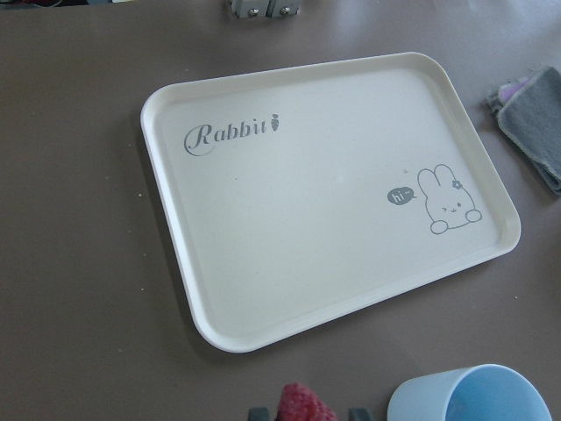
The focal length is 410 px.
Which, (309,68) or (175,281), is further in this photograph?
(309,68)

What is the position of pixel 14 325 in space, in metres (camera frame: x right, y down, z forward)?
(-0.171, 0.072, 0.260)

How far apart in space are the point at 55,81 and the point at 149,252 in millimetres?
160

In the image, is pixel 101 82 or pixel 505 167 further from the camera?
pixel 505 167

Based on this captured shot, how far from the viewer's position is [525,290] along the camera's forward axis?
36.7 centimetres

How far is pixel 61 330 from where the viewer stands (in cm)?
26.6

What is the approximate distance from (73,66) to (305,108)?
198mm

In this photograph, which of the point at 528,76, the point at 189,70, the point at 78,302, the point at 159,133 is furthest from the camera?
the point at 528,76

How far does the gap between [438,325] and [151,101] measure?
29.6cm

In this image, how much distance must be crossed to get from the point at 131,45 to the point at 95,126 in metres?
0.086

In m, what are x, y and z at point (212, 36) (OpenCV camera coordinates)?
(-0.063, -0.163, 0.376)

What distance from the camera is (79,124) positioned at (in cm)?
31.7

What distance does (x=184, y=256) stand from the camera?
0.976ft

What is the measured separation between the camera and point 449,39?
1.505 feet

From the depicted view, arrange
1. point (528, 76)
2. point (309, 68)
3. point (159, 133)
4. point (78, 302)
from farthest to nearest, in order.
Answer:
point (528, 76) → point (309, 68) → point (159, 133) → point (78, 302)

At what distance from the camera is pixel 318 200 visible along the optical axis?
0.346 m

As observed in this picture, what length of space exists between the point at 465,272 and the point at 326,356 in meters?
0.150

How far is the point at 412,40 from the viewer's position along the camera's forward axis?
442 millimetres

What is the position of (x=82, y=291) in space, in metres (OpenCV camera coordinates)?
(-0.135, 0.054, 0.277)

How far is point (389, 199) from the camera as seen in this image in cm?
36.4

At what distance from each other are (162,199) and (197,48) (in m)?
0.153

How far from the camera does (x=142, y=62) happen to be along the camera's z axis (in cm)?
34.9
